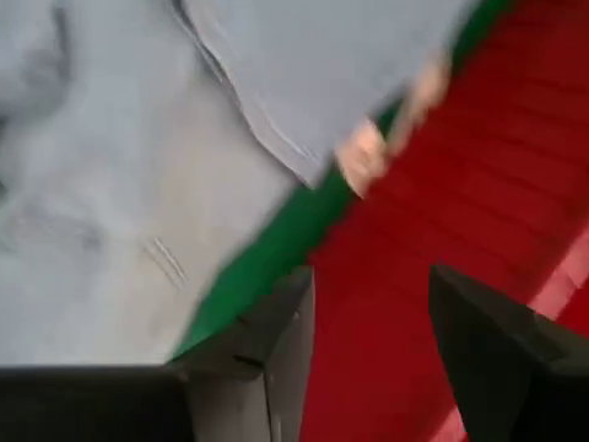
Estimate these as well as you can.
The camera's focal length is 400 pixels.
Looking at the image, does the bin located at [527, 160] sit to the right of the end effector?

Yep

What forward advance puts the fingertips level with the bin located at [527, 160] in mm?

242 millimetres

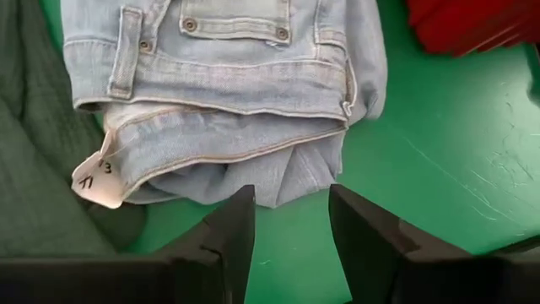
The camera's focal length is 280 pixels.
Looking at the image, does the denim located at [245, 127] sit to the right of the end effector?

Nope

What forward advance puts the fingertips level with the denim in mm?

84 millimetres

